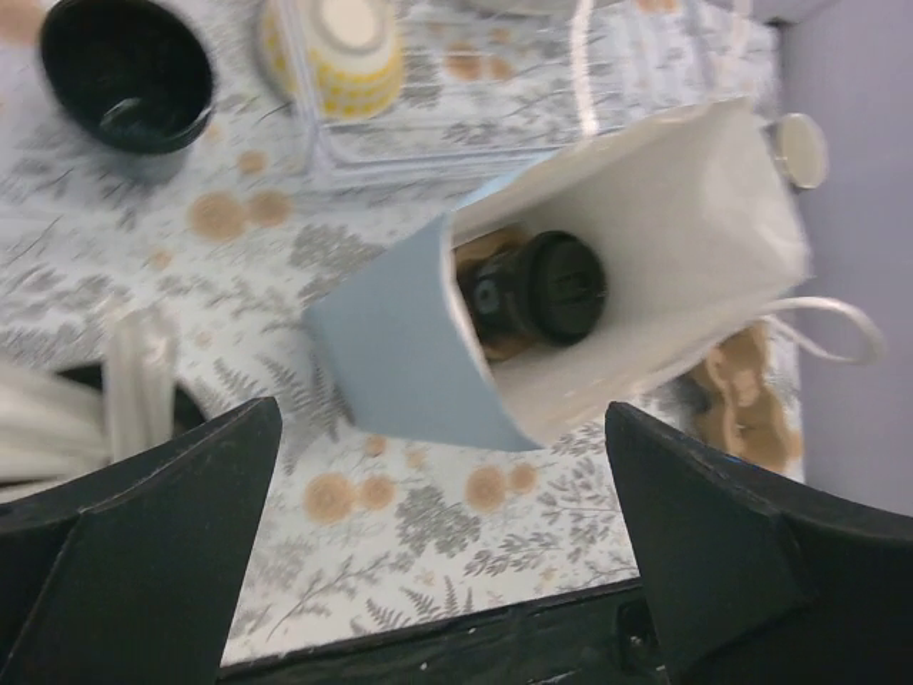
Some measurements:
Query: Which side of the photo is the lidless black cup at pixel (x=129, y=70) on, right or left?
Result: Left.
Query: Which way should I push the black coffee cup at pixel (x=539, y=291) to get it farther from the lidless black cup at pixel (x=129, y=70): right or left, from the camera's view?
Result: Right.
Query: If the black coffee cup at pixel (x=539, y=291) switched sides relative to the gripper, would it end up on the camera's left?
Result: Yes.
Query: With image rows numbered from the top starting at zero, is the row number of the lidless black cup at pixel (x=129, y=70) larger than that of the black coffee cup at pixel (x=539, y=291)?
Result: No.
